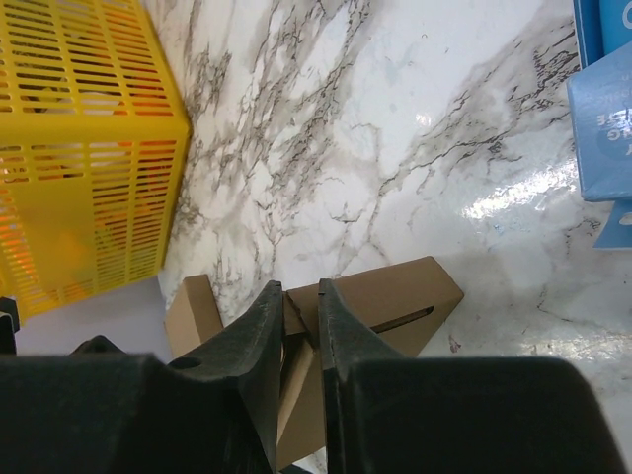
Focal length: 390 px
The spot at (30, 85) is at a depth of 365 mm.
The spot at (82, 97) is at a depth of 388 mm.
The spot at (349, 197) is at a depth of 239 mm.
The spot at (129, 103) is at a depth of 418 mm.
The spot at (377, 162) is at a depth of 214 mm.
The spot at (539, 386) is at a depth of 32 mm.
